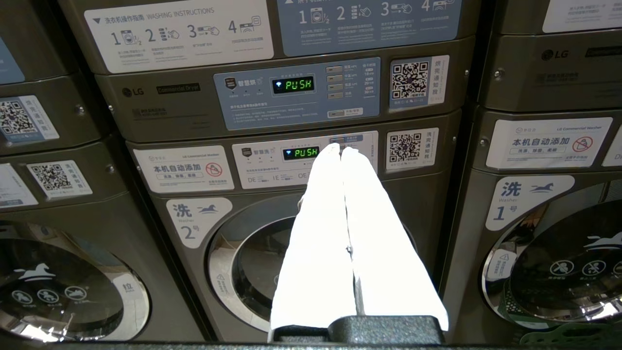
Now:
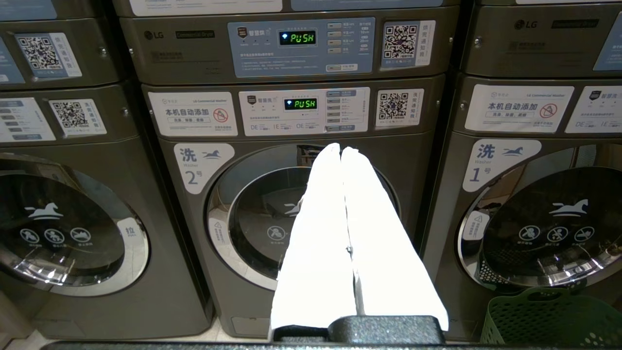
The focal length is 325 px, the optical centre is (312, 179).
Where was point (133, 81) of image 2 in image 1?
[117, 136]
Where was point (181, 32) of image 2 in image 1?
[162, 87]
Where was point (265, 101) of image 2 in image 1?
[262, 153]
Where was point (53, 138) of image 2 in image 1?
[35, 202]
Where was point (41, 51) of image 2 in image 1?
[12, 115]
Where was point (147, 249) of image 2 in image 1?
[148, 303]
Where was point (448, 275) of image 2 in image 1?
[472, 313]
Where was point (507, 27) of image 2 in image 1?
[533, 58]
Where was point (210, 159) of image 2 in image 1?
[206, 213]
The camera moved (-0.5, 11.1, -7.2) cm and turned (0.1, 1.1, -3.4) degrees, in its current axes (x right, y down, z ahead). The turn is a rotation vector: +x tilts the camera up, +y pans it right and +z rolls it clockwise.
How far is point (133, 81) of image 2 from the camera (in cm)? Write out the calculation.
Match in image 1: (117, 136)
Lens distortion: small
Corrected for the turn = (117, 136) rotated by (-0.1, -1.1, 3.4) degrees = (111, 124)
Shift in y = 124 - 81 = 43 px
Pixels from centre = 124 - 179 = -55 px
Depth = (focal length * move down - pixels from centre * move ahead) / shift = (325 * 11.1 - (-55) * (-7.2)) / 43 = (3607.5 - 396) / 43 = 3211.5 / 43 = 74.7 cm
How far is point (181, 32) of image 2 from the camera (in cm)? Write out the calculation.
Match in image 1: (162, 87)
Lens distortion: small
Corrected for the turn = (162, 87) rotated by (-0.1, -1.1, 3.4) degrees = (160, 78)
Shift in y = 78 - 32 = 46 px
Pixels from centre = 78 - 179 = -101 px
Depth = (focal length * move down - pixels from centre * move ahead) / shift = (325 * 11.1 - (-101) * (-7.2)) / 46 = (3607.5 - 727.2) / 46 = 2880.3 / 46 = 62.6 cm
